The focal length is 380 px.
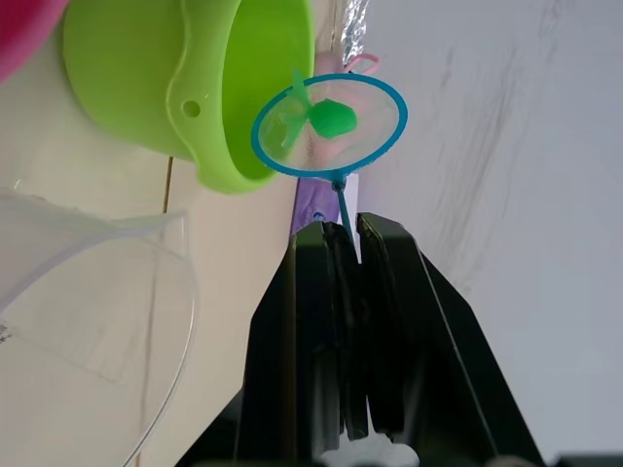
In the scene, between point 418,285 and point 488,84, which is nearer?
point 418,285

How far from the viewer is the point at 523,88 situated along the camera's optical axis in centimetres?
59.3

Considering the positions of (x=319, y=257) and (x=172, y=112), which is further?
(x=172, y=112)

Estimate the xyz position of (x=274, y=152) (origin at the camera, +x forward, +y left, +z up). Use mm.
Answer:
(189, 18, 38)

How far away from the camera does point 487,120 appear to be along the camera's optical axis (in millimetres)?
633

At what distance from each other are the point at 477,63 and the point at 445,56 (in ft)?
0.174

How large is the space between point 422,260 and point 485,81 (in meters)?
0.665

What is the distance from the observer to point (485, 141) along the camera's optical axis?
64.2 centimetres

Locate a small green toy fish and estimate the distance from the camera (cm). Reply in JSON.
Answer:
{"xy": [334, 118], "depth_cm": 19.2}

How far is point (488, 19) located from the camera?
0.607 metres

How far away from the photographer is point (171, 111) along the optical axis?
141 mm

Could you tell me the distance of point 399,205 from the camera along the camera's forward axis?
27.90 inches

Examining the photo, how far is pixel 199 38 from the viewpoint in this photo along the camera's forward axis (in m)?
0.124

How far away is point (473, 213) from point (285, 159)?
564 millimetres

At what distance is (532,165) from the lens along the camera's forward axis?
61.4cm

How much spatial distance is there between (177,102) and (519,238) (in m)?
0.654

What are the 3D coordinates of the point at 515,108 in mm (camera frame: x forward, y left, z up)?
(603, -324, 193)

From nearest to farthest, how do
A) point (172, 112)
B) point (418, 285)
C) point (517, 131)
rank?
point (418, 285)
point (172, 112)
point (517, 131)
